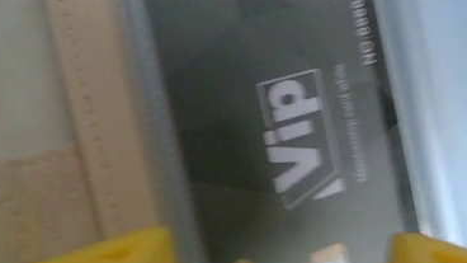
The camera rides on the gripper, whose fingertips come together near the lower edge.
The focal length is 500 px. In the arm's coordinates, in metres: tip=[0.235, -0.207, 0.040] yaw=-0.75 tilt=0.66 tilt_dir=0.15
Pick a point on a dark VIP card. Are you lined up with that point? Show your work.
Dark VIP card: at (273, 145)
Spot straight below the gripper: (241, 228)
Gap right in the picture ≈ 0.008 m
Gap up in the picture ≈ 0.018 m
Picture right, in the arm's axes = (cos(yaw), sin(yaw)) = (cos(-0.75), sin(-0.75)) = (0.732, -0.682)
Picture up, in the arm's axes = (-sin(yaw), cos(yaw)) = (0.682, 0.732)
Move = gap right * picture right + gap up * picture up = 0.008 * (0.732, -0.682) + 0.018 * (0.682, 0.732) = (0.018, 0.008) m
Target = tip + move = (0.235, -0.207) + (0.018, 0.008) = (0.253, -0.199) m
Length of the move = sqrt(0.018^2 + 0.008^2) = 0.01970 m
Lined up (within 0.02 m)? 0.01970 < 0.02, so yes
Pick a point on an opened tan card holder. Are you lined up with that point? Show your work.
Opened tan card holder: at (99, 107)
Spot straight below the gripper: (241, 228)
Gap right in the picture ≈ -0.030 m
Gap up in the picture ≈ 0.027 m
Picture right, in the arm's axes = (cos(yaw), sin(yaw)) = (cos(-0.75), sin(-0.75)) = (0.732, -0.682)
Picture up, in the arm's axes = (-sin(yaw), cos(yaw)) = (0.682, 0.732)
Move = gap right * picture right + gap up * picture up = -0.030 * (0.732, -0.682) + 0.027 * (0.682, 0.732) = (-0.004, 0.040) m
Target = tip + move = (0.235, -0.207) + (-0.004, 0.040) = (0.231, -0.167) m
Length of the move = sqrt((-0.004)^2 + 0.040^2) = 0.040 m
Lined up (within 0.02 m)? 0.040 >= 0.02, so no
